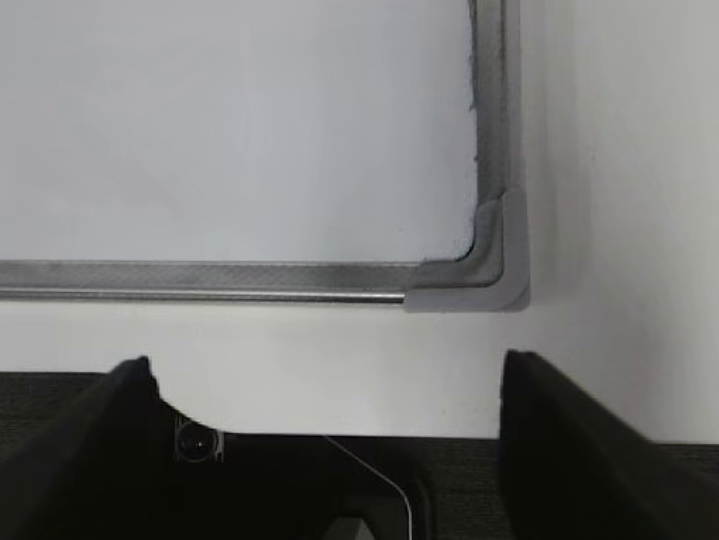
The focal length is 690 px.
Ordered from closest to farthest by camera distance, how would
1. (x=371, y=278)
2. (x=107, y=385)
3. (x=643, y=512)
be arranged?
(x=643, y=512) → (x=107, y=385) → (x=371, y=278)

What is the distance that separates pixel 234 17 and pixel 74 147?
0.091 meters

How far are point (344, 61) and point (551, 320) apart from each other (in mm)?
134

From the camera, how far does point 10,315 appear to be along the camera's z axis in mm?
305

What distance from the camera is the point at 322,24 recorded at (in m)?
0.289

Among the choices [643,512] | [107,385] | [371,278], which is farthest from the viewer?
[371,278]

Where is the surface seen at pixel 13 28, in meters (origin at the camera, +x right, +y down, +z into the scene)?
(-0.158, -0.110, 0.310)

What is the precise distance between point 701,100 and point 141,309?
0.797ft

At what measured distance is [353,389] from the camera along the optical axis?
0.928 feet

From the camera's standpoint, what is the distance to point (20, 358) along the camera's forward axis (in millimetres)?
303

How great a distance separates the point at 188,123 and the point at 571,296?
17.4 cm

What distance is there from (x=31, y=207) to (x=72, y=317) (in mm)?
52

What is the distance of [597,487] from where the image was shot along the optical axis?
0.083 m

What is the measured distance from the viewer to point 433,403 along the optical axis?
0.278 m

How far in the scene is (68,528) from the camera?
82 mm

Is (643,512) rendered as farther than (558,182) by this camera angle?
No

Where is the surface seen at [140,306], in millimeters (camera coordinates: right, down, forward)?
(-95, 16, 298)

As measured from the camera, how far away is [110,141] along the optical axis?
11.75 inches

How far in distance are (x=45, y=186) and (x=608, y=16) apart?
24.8 cm

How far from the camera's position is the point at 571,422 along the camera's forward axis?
94 millimetres

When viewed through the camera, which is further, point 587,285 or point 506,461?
point 587,285

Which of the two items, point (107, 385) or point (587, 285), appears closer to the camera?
point (107, 385)

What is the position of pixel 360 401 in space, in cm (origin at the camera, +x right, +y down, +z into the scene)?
(0.0, 5.3, 28.2)
